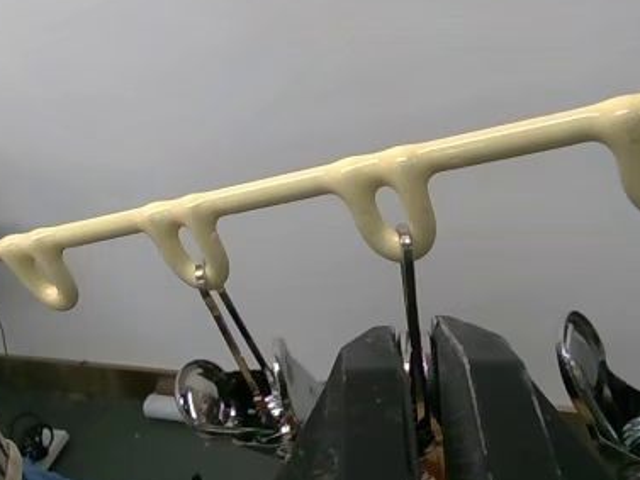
- Euclidean distance the point at [481, 446] to the point at [538, 145] (centimeters): 6.0
- distance from the point at [370, 340] to the point at [68, 290] (centimeters): 9.3
- depth at the point at [404, 158] (centimeters): 11.3
- camera-to-point at [399, 399] distance (centimeters): 7.6
- range to the point at [481, 446] (centimeters): 6.8
